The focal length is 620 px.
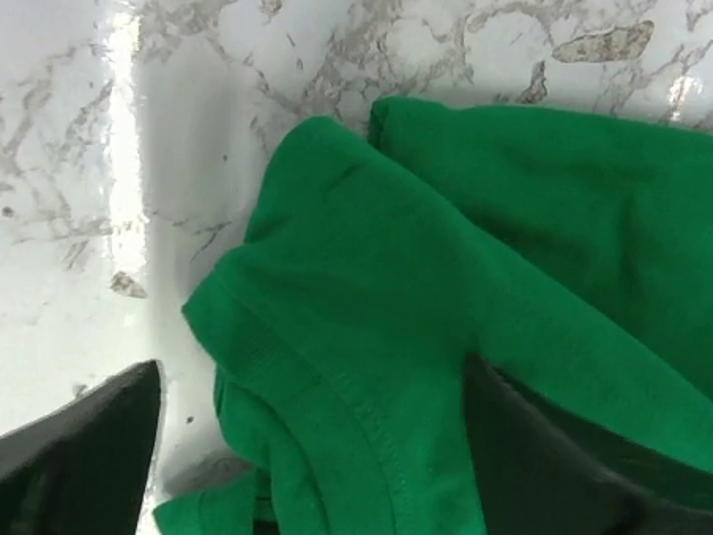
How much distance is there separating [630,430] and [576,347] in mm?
23

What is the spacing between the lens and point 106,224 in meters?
0.170

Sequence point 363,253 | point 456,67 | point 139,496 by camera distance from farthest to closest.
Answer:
point 456,67, point 363,253, point 139,496

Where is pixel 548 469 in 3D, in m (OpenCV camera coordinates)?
(0.029, 0.031, 0.095)

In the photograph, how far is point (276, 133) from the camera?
0.548ft

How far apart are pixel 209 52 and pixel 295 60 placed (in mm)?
22

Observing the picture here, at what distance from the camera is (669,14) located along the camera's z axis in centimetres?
17.0

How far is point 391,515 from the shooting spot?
0.160 m

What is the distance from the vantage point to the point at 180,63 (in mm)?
157

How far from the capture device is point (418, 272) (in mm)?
146

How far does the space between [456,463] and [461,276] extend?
51 mm

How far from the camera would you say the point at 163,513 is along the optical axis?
19.9cm

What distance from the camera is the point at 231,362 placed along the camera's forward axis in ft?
0.506

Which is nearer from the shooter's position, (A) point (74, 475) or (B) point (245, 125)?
(A) point (74, 475)

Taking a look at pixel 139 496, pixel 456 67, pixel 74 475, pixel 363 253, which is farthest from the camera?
pixel 456 67

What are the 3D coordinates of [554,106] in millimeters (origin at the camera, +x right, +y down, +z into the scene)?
(54, -44, 175)

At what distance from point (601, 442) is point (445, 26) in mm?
112

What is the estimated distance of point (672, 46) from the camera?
0.174 m

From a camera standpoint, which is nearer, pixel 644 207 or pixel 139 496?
pixel 139 496

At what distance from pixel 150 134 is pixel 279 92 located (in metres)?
0.036

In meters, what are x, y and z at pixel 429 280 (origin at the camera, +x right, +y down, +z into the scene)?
(0.017, 0.003, 0.146)

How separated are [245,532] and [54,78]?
140 mm
